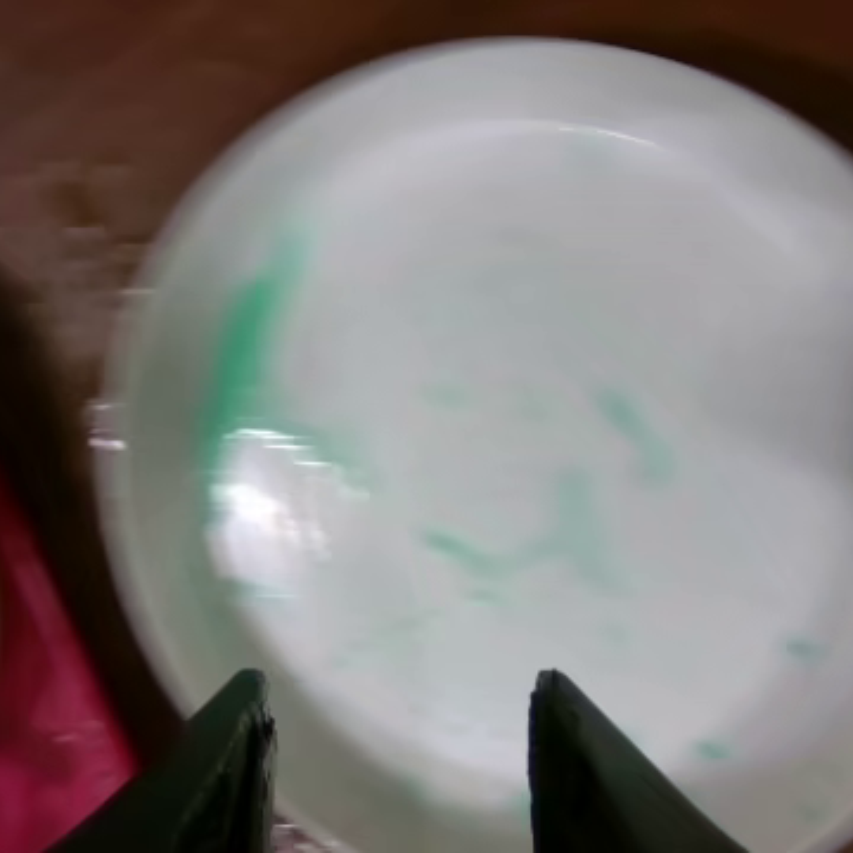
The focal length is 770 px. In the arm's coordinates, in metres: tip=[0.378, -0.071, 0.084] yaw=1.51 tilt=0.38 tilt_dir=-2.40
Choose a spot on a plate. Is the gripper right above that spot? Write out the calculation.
Plate: pixel (558, 413)
Going straight down, the gripper lands at: (506, 516)
Offset right in the picture ~ 0.011 m
Offset up in the picture ~ 0.025 m
Picture right, in the arm's axes = (cos(yaw), sin(yaw)) = (cos(1.51), sin(1.51)) = (0.061, 0.998)
Picture up, in the arm's axes = (-sin(yaw), cos(yaw)) = (-0.998, 0.061)
Move = offset right * picture right + offset up * picture up = 0.011 * (0.061, 0.998) + 0.025 * (-0.998, 0.061) = (-0.024, 0.013) m
New position = tip + move = (0.378, -0.071) + (-0.024, 0.013) = (0.354, -0.058) m
Length of the move = sqrt((-0.024)**2 + 0.013**2) = 0.027 m
Lined up (within 0.02 m)? 0.027 >= 0.02, so no
